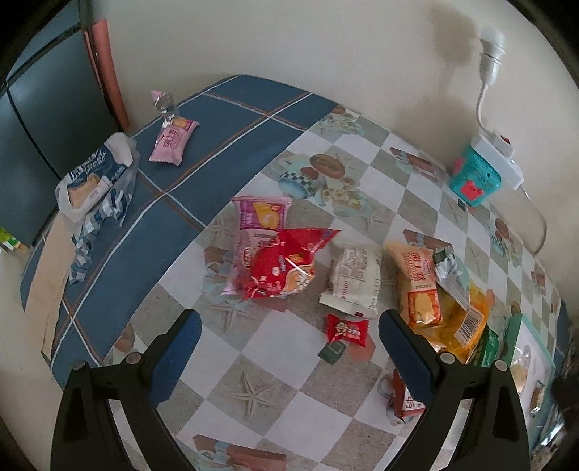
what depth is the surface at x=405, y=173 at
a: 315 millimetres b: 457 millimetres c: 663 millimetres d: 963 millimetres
a
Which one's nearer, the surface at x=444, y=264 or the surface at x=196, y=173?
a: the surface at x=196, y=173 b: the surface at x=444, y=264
b
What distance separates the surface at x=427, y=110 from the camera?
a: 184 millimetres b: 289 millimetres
b
